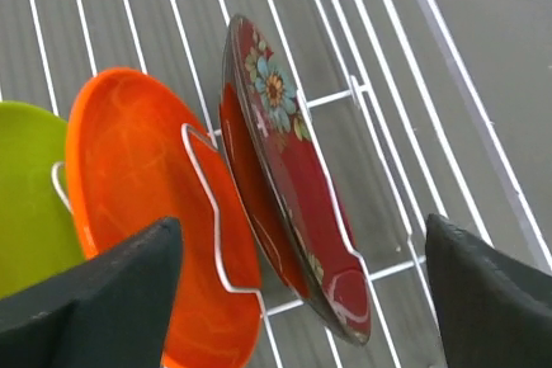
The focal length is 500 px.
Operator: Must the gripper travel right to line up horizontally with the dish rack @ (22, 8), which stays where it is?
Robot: no
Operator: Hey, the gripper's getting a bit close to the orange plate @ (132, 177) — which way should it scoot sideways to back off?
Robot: right
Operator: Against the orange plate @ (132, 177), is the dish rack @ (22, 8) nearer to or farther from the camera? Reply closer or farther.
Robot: farther
